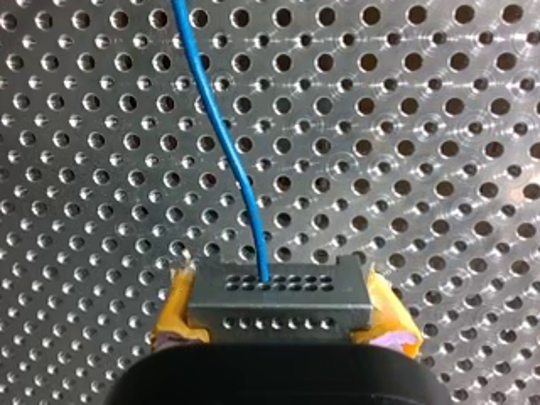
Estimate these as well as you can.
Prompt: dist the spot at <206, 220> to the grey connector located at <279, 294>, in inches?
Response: It comes to 6.5 in.

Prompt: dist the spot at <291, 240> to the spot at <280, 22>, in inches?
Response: It comes to 4.3 in.

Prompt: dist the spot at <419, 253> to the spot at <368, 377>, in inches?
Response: It comes to 7.7 in.

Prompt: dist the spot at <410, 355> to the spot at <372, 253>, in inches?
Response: It comes to 6.0 in.

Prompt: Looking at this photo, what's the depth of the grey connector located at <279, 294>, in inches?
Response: 4.6 in or so.

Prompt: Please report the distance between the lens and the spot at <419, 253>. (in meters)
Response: It's about 0.263 m away.

